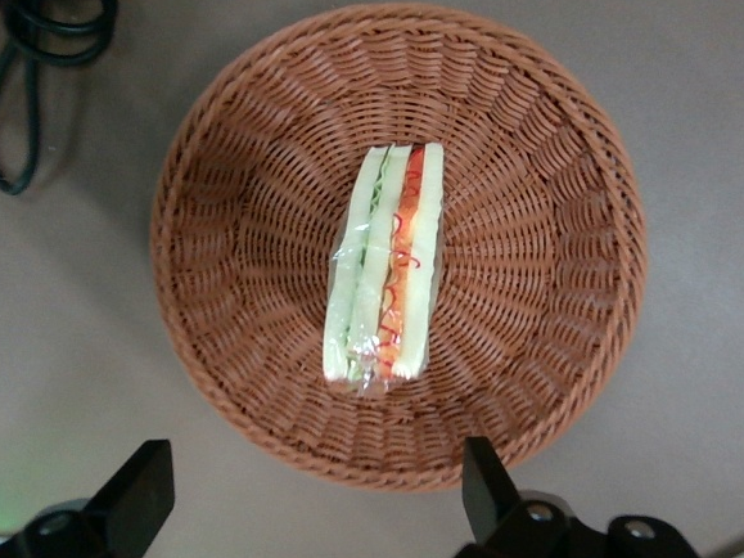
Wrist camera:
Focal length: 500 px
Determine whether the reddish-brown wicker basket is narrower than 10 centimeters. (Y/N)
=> N
